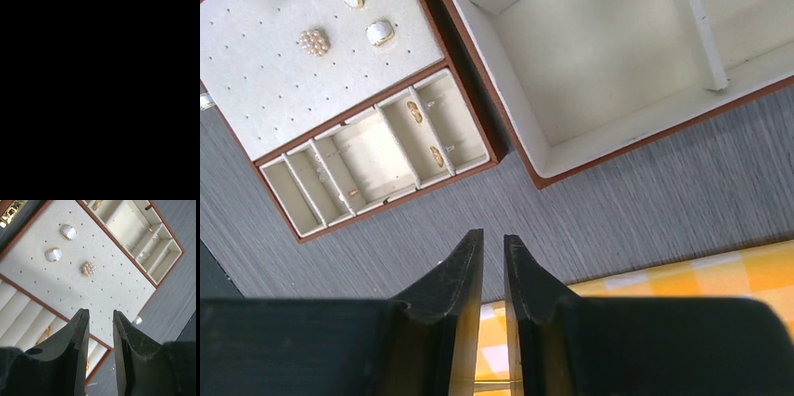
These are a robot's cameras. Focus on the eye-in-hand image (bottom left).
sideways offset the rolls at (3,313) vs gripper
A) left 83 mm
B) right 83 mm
A) left 83 mm
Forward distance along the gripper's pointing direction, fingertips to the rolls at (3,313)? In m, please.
0.010 m
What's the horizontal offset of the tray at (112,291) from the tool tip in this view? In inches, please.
Right 0.5 in
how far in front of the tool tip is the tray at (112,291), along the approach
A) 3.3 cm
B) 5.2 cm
B) 5.2 cm
